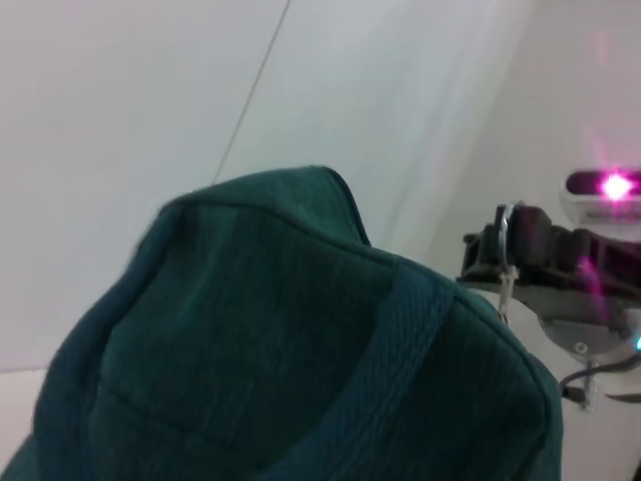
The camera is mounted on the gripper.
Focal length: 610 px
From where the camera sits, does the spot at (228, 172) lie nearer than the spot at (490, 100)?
yep
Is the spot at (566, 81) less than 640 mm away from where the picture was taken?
nope
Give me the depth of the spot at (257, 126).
621 mm
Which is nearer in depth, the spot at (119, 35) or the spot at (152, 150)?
the spot at (119, 35)
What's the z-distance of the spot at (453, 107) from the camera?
1200 mm
